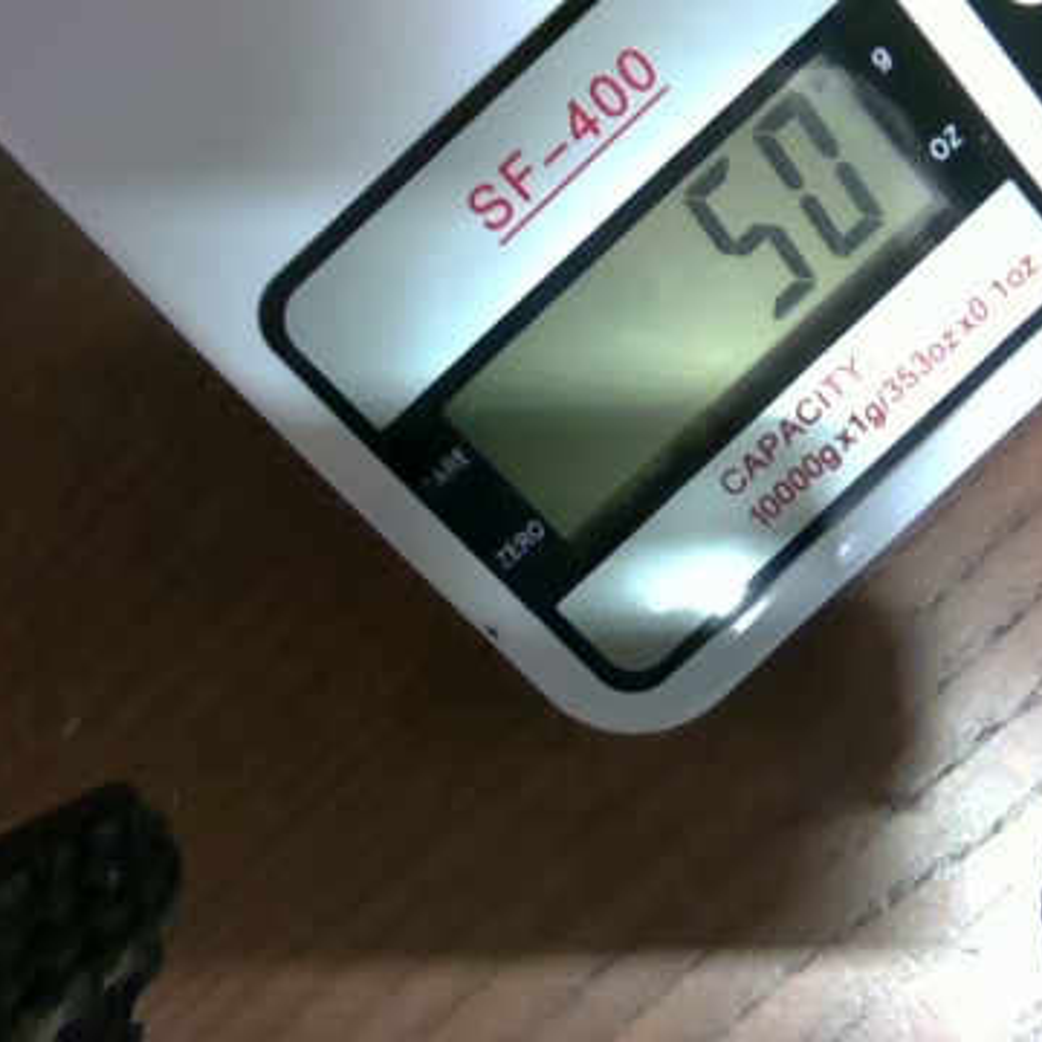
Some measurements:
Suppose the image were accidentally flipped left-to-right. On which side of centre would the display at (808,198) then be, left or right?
Left
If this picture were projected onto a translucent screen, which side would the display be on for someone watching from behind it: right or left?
Left
